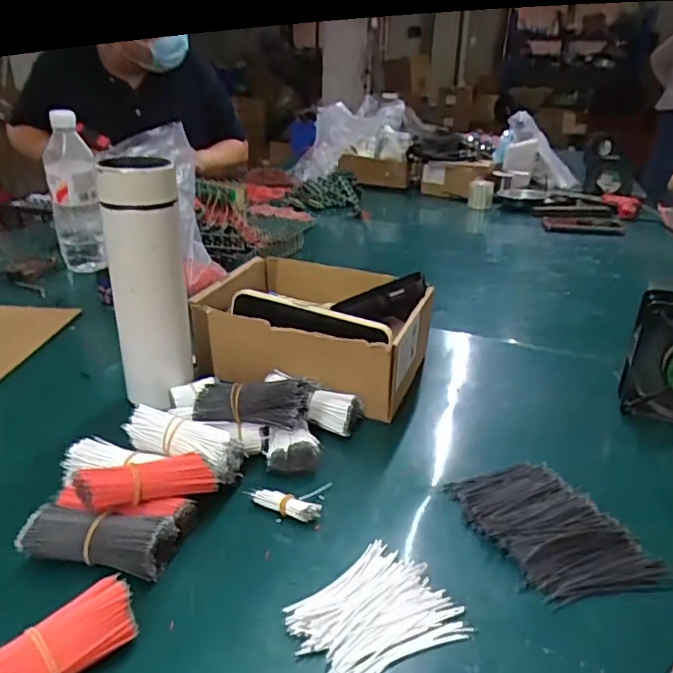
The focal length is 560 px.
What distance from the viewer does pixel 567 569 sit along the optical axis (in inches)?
14.81

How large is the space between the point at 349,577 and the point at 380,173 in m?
1.300

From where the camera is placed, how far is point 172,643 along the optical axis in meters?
0.322

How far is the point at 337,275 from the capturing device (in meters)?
0.626

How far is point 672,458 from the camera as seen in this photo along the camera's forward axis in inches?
20.65

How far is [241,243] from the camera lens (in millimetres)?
877

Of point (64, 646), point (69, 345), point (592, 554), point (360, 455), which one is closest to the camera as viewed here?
point (64, 646)

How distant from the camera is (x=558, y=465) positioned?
20.62 inches

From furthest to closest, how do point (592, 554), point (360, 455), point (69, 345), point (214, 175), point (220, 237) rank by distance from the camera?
1. point (214, 175)
2. point (220, 237)
3. point (69, 345)
4. point (360, 455)
5. point (592, 554)

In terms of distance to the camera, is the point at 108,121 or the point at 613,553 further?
the point at 108,121

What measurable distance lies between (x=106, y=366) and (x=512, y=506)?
417 millimetres

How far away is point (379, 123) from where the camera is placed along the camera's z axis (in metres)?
1.712

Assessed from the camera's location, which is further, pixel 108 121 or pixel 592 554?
pixel 108 121

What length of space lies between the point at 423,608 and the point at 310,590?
0.071 meters

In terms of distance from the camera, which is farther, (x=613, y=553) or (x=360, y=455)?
(x=360, y=455)

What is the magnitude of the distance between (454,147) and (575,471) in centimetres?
122.3

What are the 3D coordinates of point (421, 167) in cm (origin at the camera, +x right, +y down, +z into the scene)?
(22.9, -45.8, 152.7)

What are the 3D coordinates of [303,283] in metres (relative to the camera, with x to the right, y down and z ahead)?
(-0.038, -0.061, 0.644)

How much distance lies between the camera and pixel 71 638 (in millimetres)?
295

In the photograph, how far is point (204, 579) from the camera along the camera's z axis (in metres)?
0.364

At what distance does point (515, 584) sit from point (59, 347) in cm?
51.3

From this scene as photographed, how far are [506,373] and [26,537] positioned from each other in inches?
18.52

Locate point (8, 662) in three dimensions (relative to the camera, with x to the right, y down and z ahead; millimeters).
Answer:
(-162, 161, 279)
